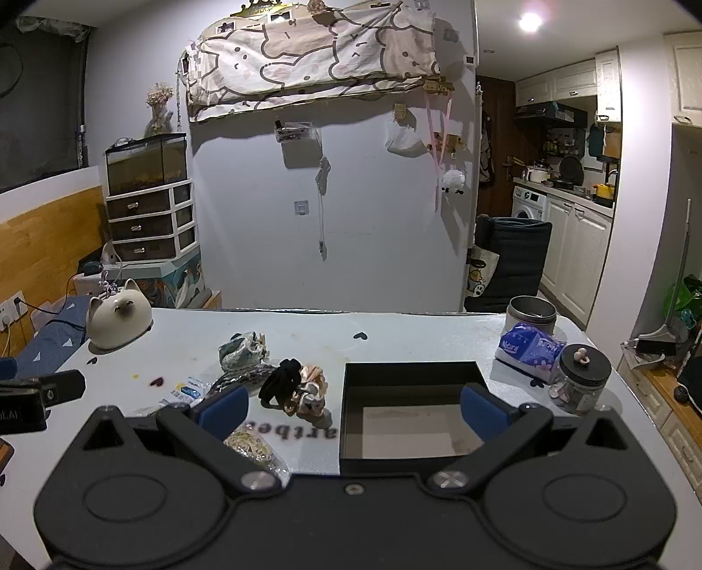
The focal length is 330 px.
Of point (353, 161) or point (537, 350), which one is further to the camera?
point (353, 161)

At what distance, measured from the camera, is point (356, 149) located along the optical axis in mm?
1169

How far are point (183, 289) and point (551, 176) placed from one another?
299.3 cm

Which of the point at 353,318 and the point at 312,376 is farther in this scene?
the point at 353,318

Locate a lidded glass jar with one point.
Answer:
[580, 383]

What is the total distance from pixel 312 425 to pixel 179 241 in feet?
3.357

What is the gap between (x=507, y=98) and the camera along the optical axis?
8.993ft

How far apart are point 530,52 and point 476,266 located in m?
1.936

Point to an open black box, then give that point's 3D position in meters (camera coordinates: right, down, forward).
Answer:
[410,369], at (0.088, 0.126, 0.470)

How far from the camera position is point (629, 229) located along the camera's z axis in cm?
132.5

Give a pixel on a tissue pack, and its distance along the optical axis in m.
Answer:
(531, 350), 0.514 m

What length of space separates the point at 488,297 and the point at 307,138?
3.389ft

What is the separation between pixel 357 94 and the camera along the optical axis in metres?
1.051

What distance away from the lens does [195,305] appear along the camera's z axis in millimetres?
1270

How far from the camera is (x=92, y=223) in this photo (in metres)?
1.187

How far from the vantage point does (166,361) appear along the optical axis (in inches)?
22.56

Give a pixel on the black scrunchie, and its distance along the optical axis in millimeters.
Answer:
[282,383], 472 millimeters

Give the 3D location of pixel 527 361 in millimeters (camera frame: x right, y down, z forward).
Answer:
(315, 133, 512)

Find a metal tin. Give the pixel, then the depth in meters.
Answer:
[531, 314], 0.652 meters

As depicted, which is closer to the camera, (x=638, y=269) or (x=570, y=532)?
(x=570, y=532)

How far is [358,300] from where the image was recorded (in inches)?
55.44

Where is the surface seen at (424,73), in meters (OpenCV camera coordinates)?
(0.252, -0.753, 0.969)
